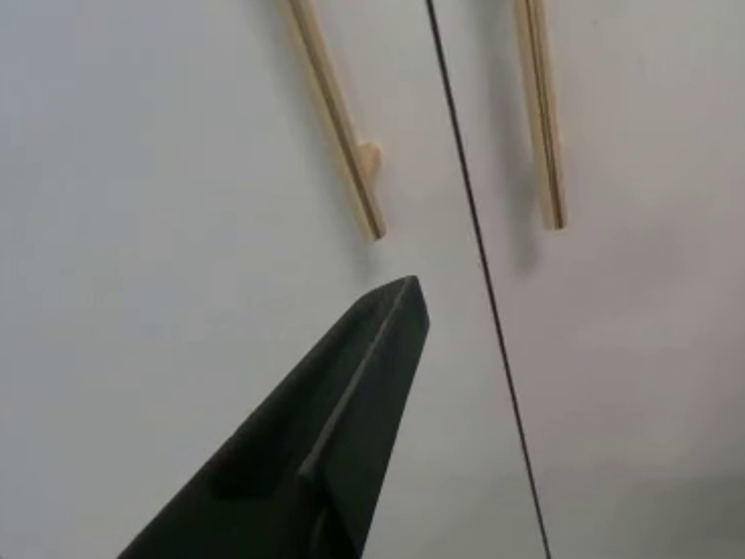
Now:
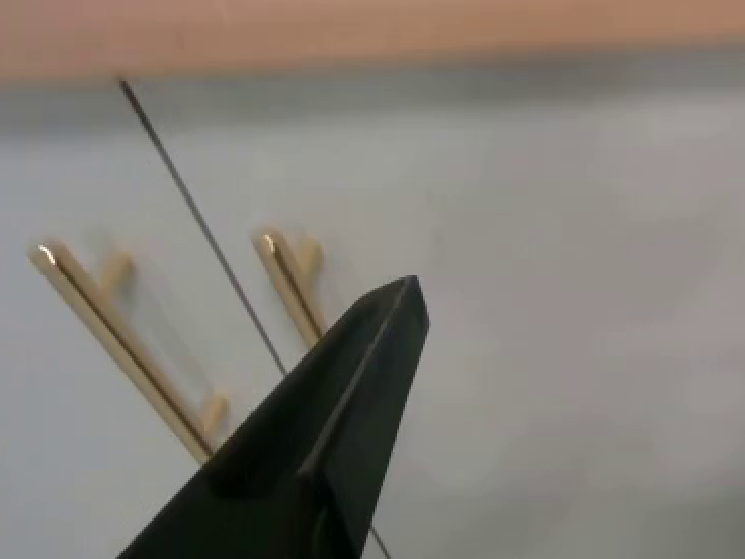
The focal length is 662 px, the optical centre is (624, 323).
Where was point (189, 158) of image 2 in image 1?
out of view
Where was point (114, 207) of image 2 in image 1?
out of view
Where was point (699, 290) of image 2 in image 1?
out of view
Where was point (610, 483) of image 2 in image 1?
out of view
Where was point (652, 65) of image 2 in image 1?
out of view
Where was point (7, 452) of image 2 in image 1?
[128, 212]
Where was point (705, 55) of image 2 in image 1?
out of view
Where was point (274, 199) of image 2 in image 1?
out of view
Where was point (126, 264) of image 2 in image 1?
out of view
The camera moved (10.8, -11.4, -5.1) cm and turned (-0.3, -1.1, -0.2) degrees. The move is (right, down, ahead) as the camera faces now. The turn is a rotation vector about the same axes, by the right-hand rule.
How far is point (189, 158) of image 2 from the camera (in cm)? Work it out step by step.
In image 1: out of view, so can't triangulate
Depth ≈ 22.8 cm
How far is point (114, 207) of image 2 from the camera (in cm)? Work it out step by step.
In image 1: out of view, so can't triangulate
Depth ≈ 23.7 cm
